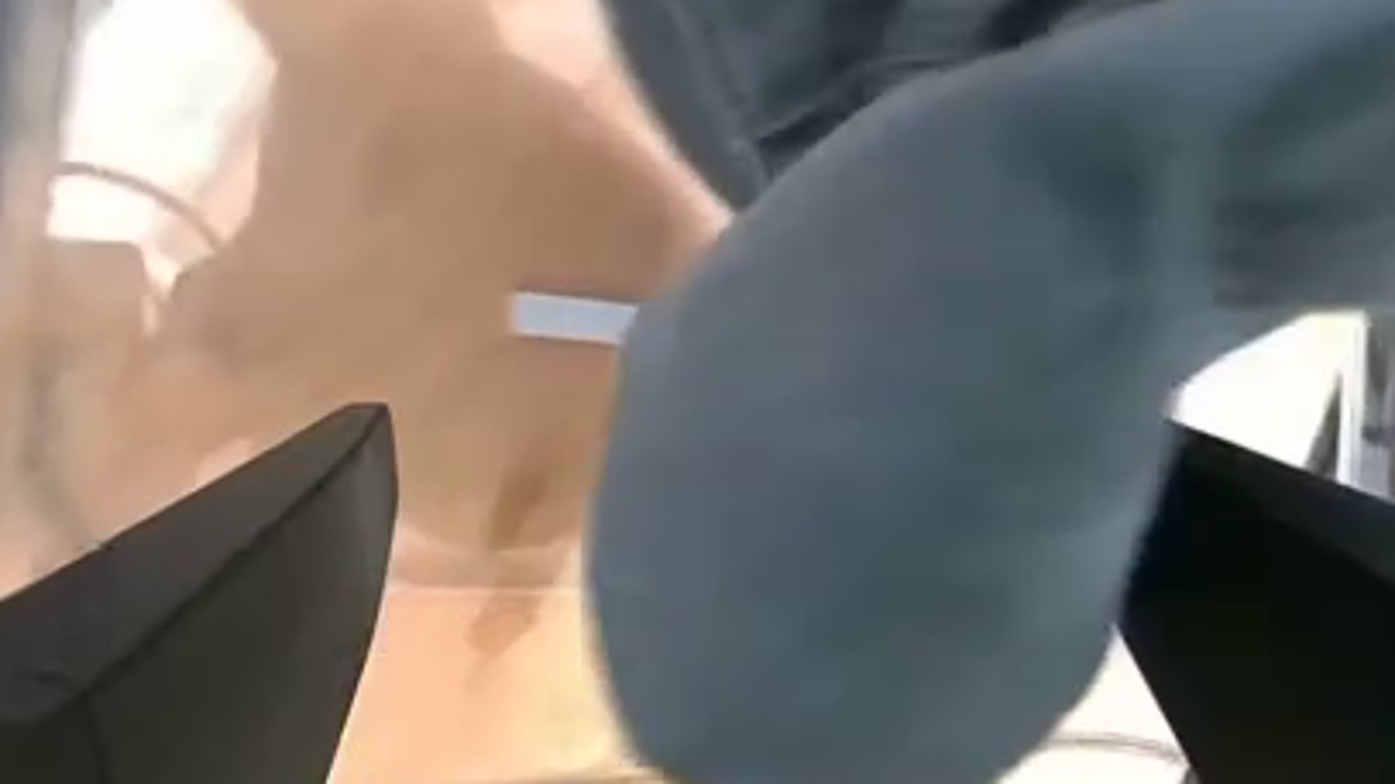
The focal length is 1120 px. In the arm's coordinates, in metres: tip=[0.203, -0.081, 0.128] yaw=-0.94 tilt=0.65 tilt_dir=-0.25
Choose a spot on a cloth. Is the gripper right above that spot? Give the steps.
Cloth: at (1114, 98)
Spot straight below the gripper: (720, 435)
Gap right in the image ≈ -0.005 m, after correcting for the viewing angle (in raw pixels, the point is right of the landing spot)
Gap up in the image ≈ 0.025 m
Image right, in the arm's axes = (cos(yaw), sin(yaw)) = (cos(-0.94), sin(-0.94)) = (0.590, -0.808)
Image up, in the arm's axes = (-sin(yaw), cos(yaw)) = (0.808, 0.590)
Move = gap right × image right + gap up × image up = -0.005 × (0.590, -0.808) + 0.025 × (0.808, 0.590) = (0.017, 0.019) m
Goal = tip + move = (0.203, -0.081) + (0.017, 0.019) = (0.220, -0.062) m
Length of the move = √(0.017² + 0.019²) = 0.025 m
Lined up (within 0.02 m)? 0.025 ≥ 0.02, so no
